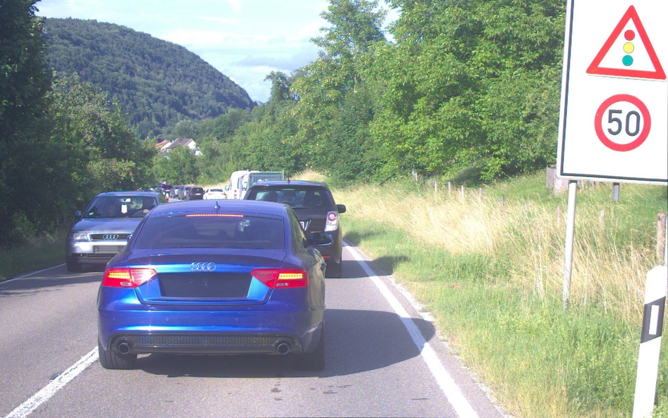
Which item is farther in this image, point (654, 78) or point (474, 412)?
point (654, 78)

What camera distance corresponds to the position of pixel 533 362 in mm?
9303

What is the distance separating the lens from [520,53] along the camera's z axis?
49363 mm

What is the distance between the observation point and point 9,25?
22.1 metres

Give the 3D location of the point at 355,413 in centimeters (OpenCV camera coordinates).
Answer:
(16, 141, 808)

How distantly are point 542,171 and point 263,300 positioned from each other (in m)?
43.4

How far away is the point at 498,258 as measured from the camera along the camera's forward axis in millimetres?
20204

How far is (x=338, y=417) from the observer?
7.98 metres

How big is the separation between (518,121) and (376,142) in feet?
55.8

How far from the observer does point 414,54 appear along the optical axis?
1912 inches

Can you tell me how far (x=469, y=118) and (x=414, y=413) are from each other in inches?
1558

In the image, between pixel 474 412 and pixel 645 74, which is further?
pixel 645 74

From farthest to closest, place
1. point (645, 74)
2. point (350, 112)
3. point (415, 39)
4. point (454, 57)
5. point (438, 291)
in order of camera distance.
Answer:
1. point (350, 112)
2. point (415, 39)
3. point (454, 57)
4. point (438, 291)
5. point (645, 74)

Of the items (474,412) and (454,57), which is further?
(454,57)

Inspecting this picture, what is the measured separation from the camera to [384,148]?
206 feet

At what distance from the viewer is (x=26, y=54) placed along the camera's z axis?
21.7 metres

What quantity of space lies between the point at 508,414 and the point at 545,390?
1.15ft

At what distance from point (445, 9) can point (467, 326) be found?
39284 mm

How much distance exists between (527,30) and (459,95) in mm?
4001

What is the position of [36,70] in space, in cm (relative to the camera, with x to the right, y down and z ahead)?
(-553, -249, 2229)

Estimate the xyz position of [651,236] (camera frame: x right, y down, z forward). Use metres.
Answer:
(5.47, 0.54, 20.42)

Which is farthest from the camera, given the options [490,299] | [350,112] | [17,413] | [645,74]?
[350,112]

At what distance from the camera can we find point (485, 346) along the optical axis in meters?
10.4
